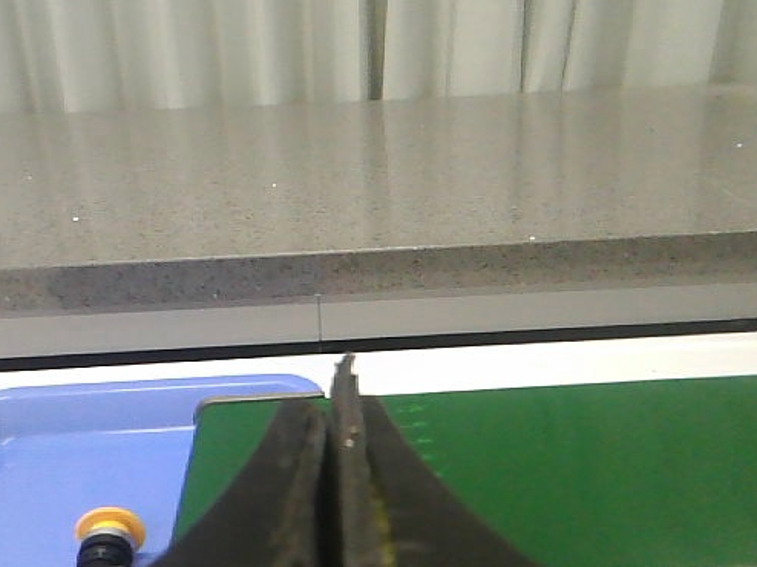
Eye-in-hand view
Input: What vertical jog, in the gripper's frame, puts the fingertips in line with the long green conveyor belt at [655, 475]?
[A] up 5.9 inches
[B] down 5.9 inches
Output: [B]
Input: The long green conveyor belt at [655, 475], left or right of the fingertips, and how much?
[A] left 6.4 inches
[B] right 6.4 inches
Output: [B]
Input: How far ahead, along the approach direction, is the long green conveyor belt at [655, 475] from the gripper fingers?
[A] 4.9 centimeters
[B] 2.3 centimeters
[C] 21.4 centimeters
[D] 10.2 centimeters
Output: [C]
